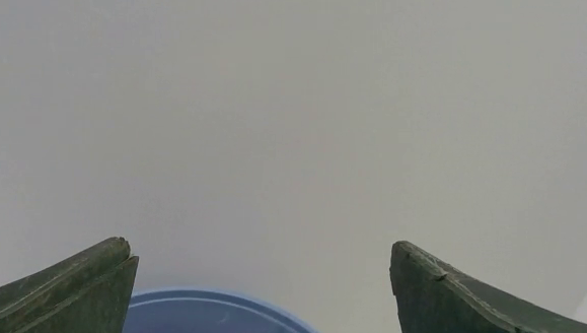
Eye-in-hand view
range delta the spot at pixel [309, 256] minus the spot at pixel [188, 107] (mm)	118
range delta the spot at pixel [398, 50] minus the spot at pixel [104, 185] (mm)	57
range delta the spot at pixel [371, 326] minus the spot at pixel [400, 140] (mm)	116
